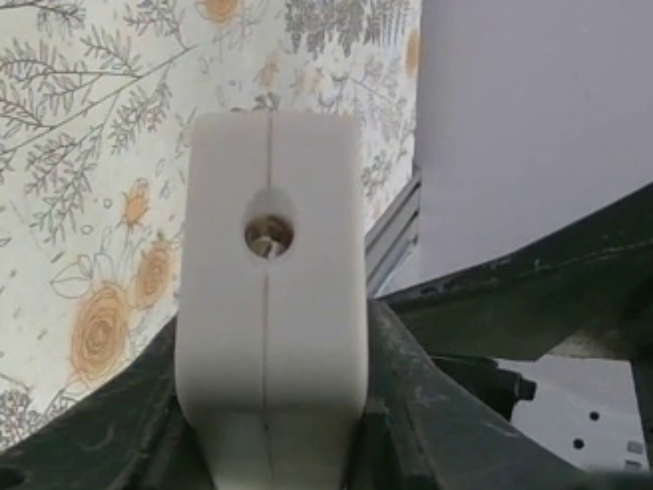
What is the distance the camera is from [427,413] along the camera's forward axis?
9.6 centimetres

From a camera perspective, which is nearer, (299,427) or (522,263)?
(299,427)

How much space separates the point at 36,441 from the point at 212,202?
0.104 ft

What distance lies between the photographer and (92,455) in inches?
3.22

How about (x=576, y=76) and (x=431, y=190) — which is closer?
(x=576, y=76)

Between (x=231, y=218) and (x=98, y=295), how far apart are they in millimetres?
256

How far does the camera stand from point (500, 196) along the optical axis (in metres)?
0.81

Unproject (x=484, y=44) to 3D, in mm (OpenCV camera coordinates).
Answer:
(140, -178, 758)

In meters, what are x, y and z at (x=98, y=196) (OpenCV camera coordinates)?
(-0.088, -0.019, 0.328)

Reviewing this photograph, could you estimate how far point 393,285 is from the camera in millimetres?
781

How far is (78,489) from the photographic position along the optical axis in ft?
0.23

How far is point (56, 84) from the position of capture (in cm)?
29.1

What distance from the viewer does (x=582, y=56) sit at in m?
0.73

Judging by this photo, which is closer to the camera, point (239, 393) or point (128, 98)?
point (239, 393)

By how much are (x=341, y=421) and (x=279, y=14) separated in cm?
38.8

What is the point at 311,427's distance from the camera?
0.326ft

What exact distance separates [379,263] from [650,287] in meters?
0.56

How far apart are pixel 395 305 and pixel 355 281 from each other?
0.336 feet

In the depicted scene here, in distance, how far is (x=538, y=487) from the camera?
2.90 inches

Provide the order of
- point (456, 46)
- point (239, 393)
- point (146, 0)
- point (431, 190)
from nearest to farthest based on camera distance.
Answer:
point (239, 393), point (146, 0), point (456, 46), point (431, 190)

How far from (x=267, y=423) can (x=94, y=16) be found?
24.4 cm

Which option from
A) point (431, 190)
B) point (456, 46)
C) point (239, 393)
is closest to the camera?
point (239, 393)

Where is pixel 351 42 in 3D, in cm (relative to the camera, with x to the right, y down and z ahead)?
(1.7, -13.8, 57.9)
